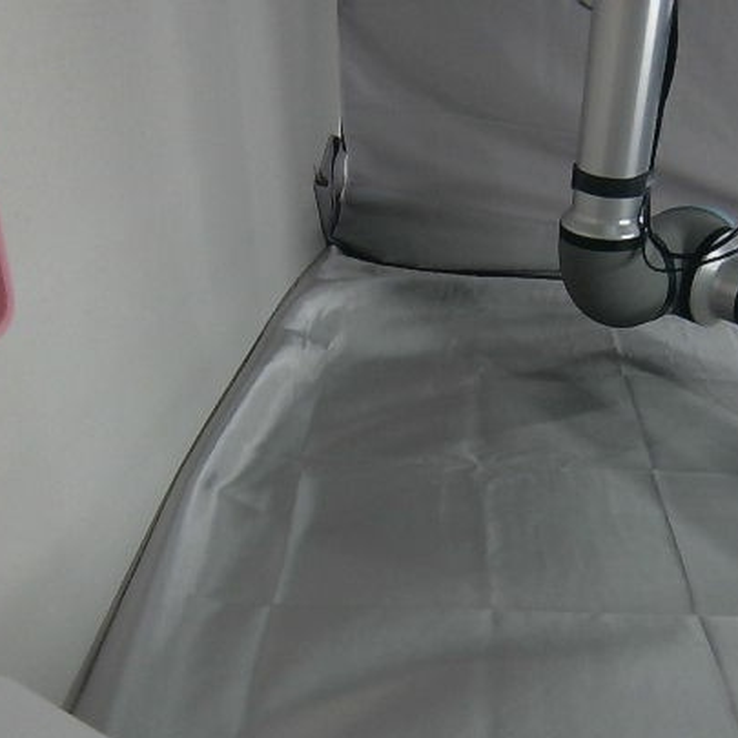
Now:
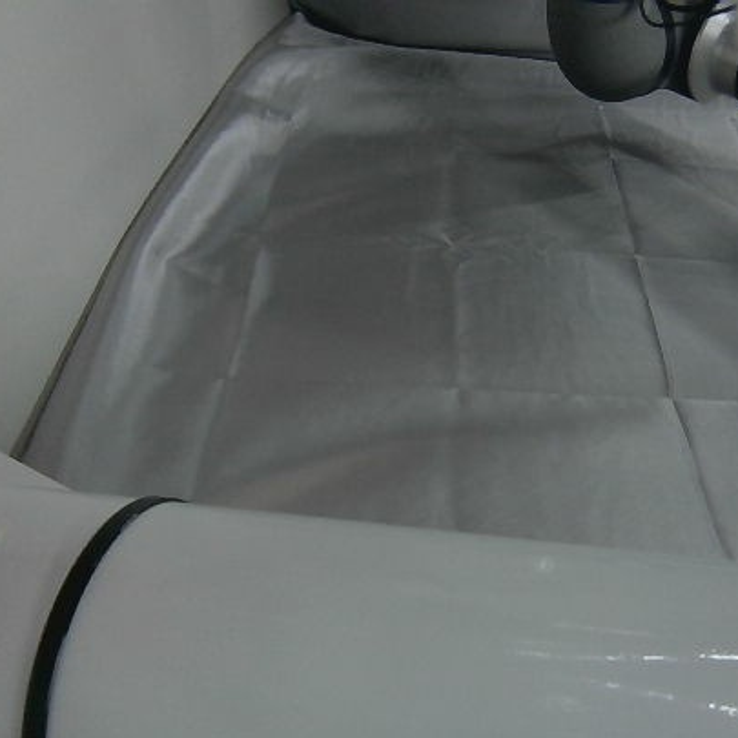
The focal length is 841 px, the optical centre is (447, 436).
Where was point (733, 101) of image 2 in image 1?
[733, 325]
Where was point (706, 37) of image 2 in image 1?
[704, 272]
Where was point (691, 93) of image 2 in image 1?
[694, 319]
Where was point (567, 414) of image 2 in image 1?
[597, 636]
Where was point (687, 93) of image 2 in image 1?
[690, 318]
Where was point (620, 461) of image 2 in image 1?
[652, 685]
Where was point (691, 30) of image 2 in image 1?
[689, 271]
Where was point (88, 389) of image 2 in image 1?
[143, 622]
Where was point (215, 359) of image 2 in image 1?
[262, 587]
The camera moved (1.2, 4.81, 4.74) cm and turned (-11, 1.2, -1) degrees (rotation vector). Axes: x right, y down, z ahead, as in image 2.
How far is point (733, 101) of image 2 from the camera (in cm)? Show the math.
In image 1: (733, 325)
Lens distortion: small
Corrected for the turn = (733, 325) rotated by (11, -1.2, 1) degrees = (729, 161)
Disparity in y = 161 − 101 = 60 px
Pixels from centre = 161 − 436 = -275 px
Depth = (focal length × move down − pixels from centre × move ahead) ÷ disparity = (841 × 4.81 − (-275) × 4.74) ÷ 60 = (4045.21 − (-1303.5)) ÷ 60 = 5348.71 ÷ 60 = 89.1 cm
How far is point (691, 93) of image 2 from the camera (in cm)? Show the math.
In image 1: (694, 319)
Lens distortion: small
Corrected for the turn = (694, 319) rotated by (11, -1.2, 1) degrees = (689, 153)
Disparity in y = 153 − 93 = 60 px
Pixels from centre = 153 − 436 = -283 px
Depth = (focal length × move down − pixels from centre × move ahead) ÷ disparity = (841 × 4.81 − (-283) × 4.74) ÷ 60 = (4045.21 − (-1341.42)) ÷ 60 = 5386.63 ÷ 60 = 89.8 cm
